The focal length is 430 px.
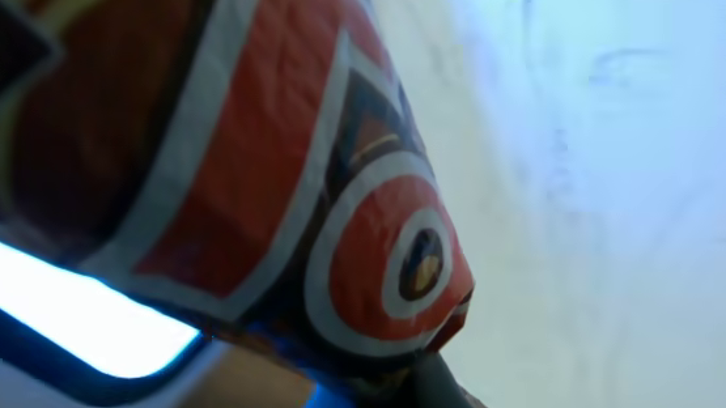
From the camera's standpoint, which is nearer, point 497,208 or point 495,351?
point 497,208

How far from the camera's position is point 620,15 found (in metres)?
0.12

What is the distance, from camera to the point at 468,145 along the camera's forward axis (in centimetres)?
17.1

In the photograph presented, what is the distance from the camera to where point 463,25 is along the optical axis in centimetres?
13.7

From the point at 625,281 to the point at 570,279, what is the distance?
0.02m

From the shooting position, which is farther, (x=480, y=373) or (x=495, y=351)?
(x=480, y=373)

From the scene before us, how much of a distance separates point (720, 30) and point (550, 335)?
0.18m

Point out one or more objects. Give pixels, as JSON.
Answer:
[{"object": "bright white panel", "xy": [67, 314]}, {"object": "red packet", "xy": [288, 185]}]

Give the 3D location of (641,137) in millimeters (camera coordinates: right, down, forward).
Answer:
(95, -22, 140)

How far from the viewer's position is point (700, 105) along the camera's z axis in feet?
0.41

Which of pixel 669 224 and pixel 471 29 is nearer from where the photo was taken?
pixel 471 29

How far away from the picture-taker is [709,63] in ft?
0.38

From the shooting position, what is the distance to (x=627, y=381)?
243 millimetres

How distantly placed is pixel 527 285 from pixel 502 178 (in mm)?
72

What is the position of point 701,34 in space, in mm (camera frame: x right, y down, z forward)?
(93, -46, 111)

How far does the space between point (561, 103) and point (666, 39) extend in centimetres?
3.5

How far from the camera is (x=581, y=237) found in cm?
18.0

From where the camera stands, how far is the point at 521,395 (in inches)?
12.00
